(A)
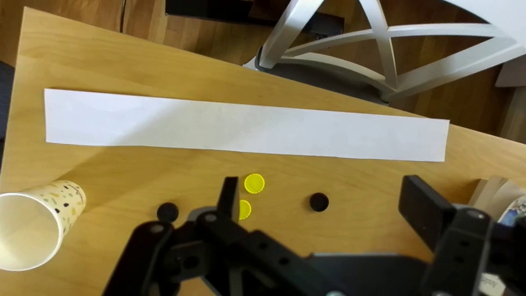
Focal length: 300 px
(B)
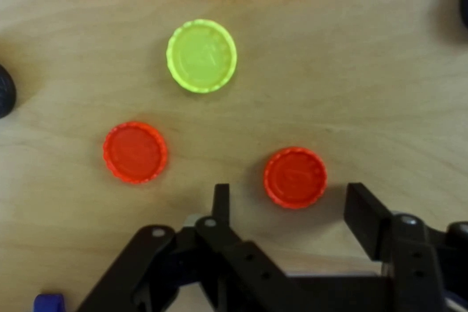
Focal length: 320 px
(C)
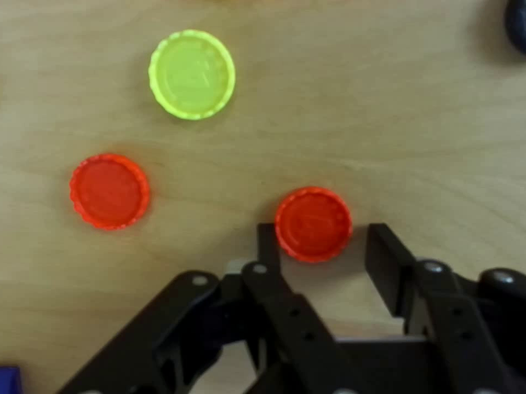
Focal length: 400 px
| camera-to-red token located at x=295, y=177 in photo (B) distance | 16.6 cm |
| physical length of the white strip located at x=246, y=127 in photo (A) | 63.6 cm |
